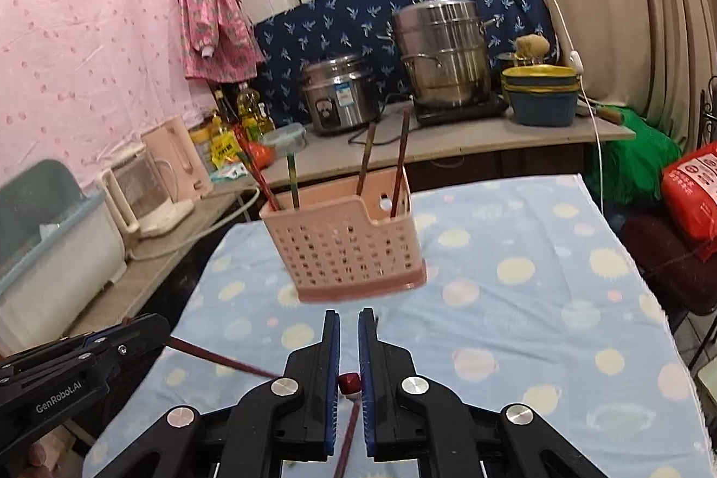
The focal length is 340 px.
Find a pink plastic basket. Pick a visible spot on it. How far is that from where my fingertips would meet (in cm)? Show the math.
Where the fingertips would meet: pixel (353, 331), depth ≈ 12.9 cm
Pink plastic basket: pixel (340, 247), depth ≈ 41.8 cm
Ahead = object depth − fingertip depth = 41.8 − 12.9 = 28.9 cm
Right of the fingertips ≈ -1.3 cm
Down from the fingertips ≈ -2.6 cm
Distance = √(ahead² + right² + down²) = √(28.9² + (-1.3)² + (-2.6)²) = 29.0 cm
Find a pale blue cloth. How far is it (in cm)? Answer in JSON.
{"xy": [536, 308], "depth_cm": 34.0}
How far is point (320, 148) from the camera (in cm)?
103.6
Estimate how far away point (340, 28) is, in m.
1.131
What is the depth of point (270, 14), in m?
1.218
